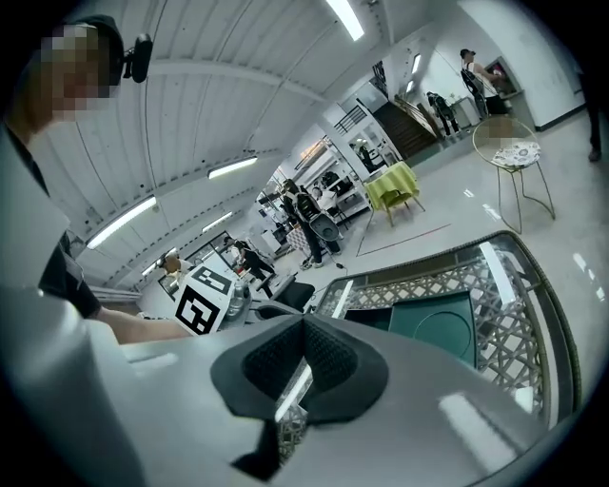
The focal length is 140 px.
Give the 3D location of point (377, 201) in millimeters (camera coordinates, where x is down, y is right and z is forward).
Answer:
(-538, 928, 1696)

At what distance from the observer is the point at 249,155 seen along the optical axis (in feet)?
9.713

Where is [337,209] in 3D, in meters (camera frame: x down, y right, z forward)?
(-0.735, 0.712, 3.092)

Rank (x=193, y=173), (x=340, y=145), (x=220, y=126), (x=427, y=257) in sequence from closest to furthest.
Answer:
(x=427, y=257), (x=220, y=126), (x=193, y=173), (x=340, y=145)

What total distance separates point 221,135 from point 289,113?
157.4 cm

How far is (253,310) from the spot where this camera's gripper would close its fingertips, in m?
0.127

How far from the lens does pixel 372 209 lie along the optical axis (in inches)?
115.72

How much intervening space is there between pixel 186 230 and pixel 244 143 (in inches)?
109.06

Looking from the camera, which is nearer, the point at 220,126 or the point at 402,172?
the point at 402,172

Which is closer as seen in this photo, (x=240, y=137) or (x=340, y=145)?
(x=240, y=137)

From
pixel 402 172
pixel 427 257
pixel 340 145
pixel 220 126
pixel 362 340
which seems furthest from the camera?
pixel 340 145

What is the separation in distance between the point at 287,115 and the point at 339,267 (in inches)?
127.85

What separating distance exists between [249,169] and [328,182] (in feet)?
7.266

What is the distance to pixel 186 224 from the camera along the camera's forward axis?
3.324 m

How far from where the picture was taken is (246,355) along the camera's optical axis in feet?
0.212

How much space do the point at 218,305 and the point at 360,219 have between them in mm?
3245

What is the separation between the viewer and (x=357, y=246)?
7.030 feet

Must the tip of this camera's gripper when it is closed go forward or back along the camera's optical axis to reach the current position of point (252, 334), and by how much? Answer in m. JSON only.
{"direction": "back", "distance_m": 0.029}

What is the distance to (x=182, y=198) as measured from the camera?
2.381m

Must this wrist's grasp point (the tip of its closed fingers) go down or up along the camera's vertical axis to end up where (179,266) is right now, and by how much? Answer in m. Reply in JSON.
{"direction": "down", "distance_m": 0.209}

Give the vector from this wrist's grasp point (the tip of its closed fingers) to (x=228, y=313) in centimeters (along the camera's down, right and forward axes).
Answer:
(3.6, -8.9, 5.1)

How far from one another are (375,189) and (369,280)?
5.026ft

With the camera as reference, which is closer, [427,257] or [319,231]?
[427,257]

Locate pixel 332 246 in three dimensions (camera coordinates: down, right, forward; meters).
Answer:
(0.067, 0.460, 2.378)

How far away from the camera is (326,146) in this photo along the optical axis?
8.840ft

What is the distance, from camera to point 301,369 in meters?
0.327

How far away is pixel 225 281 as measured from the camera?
19.5cm
